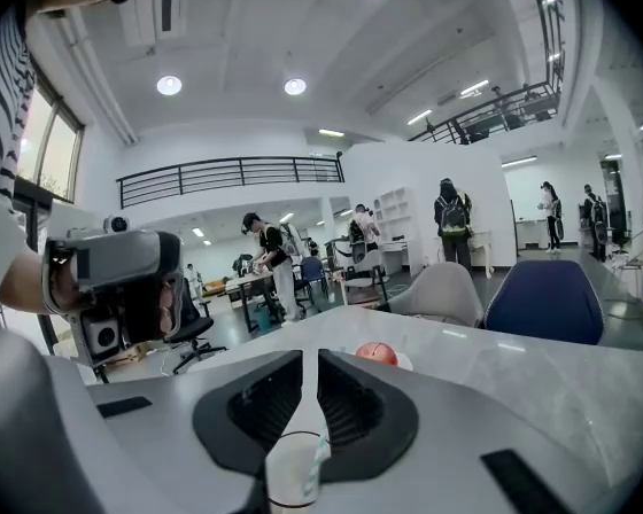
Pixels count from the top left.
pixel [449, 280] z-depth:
75 centimetres.
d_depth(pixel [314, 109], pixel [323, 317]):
406 centimetres.
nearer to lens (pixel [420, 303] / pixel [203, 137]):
Pixel [420, 303].
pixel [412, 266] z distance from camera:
341 centimetres.
